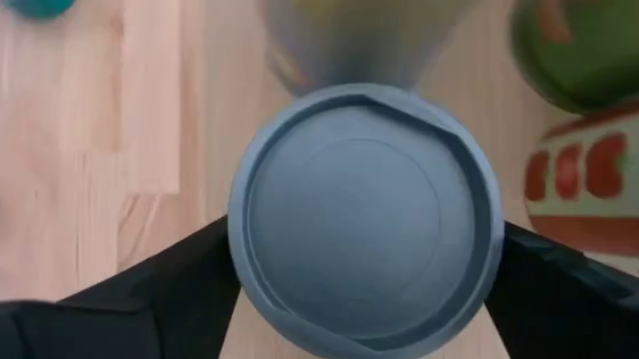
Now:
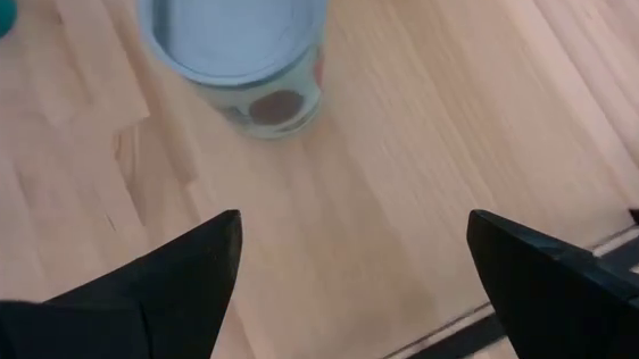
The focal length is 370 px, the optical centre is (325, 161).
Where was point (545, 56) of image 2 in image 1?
out of view
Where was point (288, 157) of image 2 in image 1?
out of view
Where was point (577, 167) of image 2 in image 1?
out of view
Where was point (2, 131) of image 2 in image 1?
[0, 137]
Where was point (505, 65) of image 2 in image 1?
hidden
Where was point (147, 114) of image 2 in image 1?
[175, 189]
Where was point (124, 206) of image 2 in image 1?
hidden
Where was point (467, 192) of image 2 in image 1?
out of view
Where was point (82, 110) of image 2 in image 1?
[102, 152]
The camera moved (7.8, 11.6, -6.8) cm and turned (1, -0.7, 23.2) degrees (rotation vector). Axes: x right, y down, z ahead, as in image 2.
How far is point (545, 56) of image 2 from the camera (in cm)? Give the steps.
Match in image 1: out of view, so can't triangulate
Depth: about 36.1 cm
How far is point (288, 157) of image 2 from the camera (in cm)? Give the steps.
Match in image 1: out of view, so can't triangulate
Depth: about 19.6 cm
